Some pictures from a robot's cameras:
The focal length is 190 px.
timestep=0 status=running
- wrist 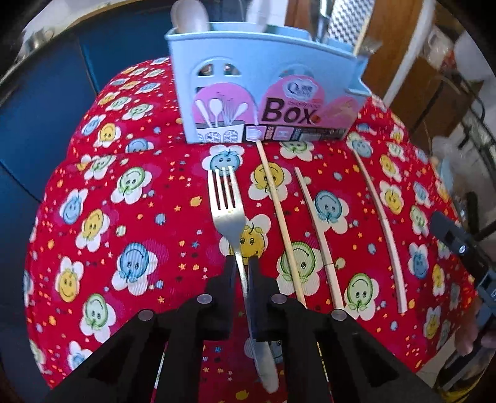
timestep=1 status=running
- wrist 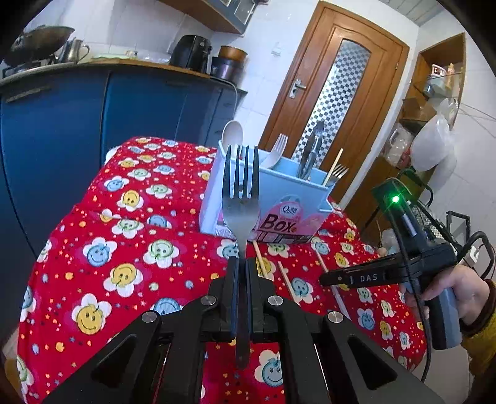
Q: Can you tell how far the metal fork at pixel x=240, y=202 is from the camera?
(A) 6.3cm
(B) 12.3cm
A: B
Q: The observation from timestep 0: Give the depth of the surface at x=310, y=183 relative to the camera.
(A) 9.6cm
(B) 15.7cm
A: B
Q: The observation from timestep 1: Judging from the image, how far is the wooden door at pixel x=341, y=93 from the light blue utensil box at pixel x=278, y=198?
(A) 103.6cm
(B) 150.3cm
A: B
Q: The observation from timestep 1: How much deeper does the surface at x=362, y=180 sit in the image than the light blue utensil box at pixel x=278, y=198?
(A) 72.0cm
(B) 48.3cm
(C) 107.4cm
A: C
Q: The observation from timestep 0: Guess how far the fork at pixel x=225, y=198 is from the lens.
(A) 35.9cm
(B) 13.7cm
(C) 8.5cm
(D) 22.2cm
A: B
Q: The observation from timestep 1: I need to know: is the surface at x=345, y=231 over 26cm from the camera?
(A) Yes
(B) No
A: A
